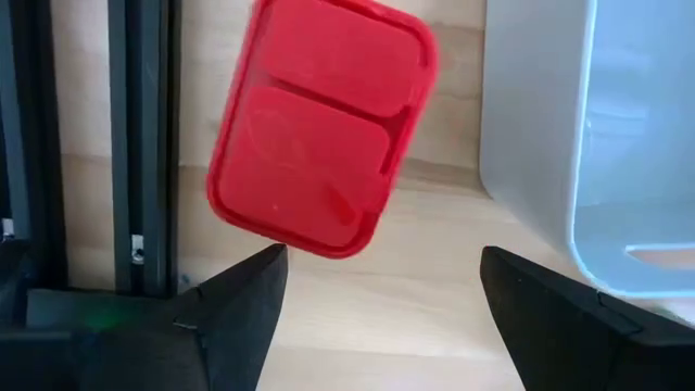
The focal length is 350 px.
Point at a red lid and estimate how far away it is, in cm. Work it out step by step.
Position in the image: (324, 124)
Endpoints: (231, 91), (408, 147)
Apparent size = √((408 - 231)² + (147 - 91)²) = 186 px
Physical size ≈ 4.9 cm
Distance = focal length · physical size / apparent size = 350 · 4.9 / 186 = 9.2 cm
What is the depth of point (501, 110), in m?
0.149
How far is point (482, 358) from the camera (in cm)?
20.3
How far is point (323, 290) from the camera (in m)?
0.189
